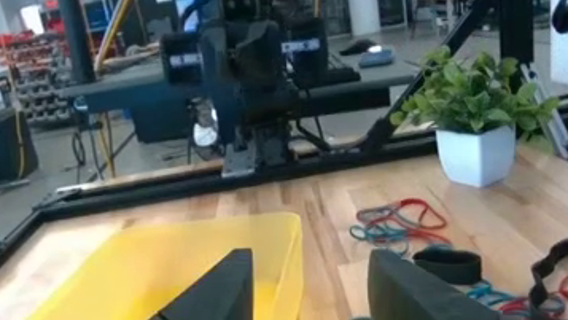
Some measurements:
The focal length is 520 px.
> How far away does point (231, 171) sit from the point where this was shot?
Point (231, 171) sits about 581 mm away.
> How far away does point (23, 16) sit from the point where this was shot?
Point (23, 16) sits about 3453 mm away.
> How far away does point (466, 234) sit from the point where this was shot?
Point (466, 234) sits about 393 mm away.
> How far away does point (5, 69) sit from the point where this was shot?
Point (5, 69) sits about 3433 mm away.
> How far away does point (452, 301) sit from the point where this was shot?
Point (452, 301) sits about 79 mm away.
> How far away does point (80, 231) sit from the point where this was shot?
Point (80, 231) sits about 505 mm away.
